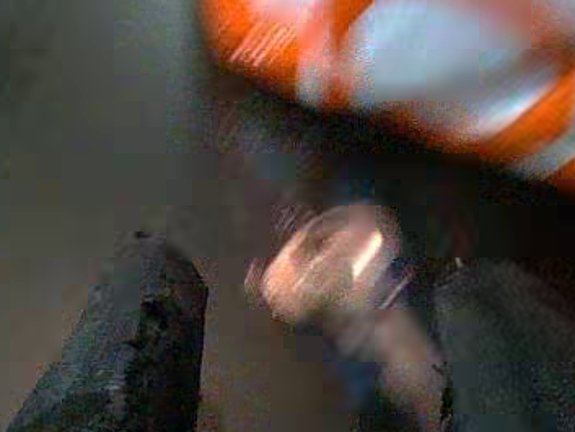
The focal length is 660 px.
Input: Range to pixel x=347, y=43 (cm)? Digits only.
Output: 14.0
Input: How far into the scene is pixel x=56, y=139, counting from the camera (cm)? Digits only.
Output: 20.4
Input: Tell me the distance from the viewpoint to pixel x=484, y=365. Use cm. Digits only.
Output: 7.8
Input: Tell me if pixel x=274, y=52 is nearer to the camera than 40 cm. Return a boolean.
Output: True
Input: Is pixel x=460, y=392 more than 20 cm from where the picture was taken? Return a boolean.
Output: False
